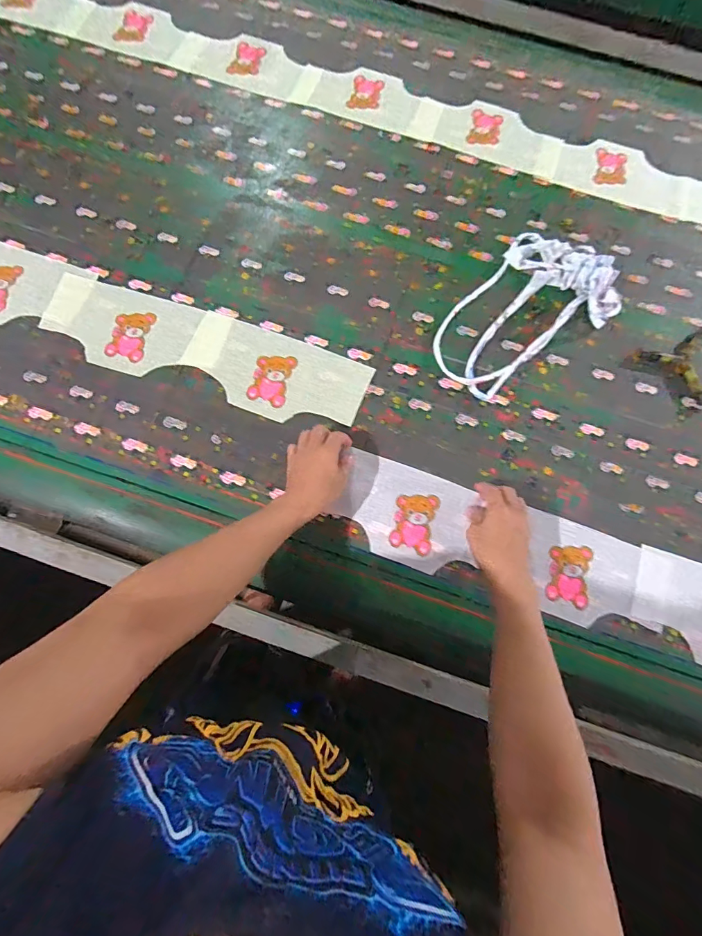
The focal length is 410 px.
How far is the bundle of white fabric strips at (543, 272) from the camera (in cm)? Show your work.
Edges: (440, 370), (613, 257)
Real size: about 33.8 cm
Size in pixels = sqrt((613 - 440)^2 + (370 - 257)^2) = 207 px
Depth = focal length * real size / size in pixels = 410 * 33.8 / 207 = 66.9 cm
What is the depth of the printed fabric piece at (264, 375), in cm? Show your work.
Edges: (187, 344), (360, 405)
Real size: about 28.9 cm
Size in pixels = sqrt((360 - 187)^2 + (405 - 344)^2) = 183 px
Depth = focal length * real size / size in pixels = 410 * 28.9 / 183 = 64.7 cm
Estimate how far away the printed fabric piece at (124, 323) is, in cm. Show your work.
Edges: (45, 309), (220, 358)
Real size: about 29.4 cm
Size in pixels = sqrt((220 - 45)^2 + (358 - 309)^2) = 182 px
Depth = focal length * real size / size in pixels = 410 * 29.4 / 182 = 66.2 cm
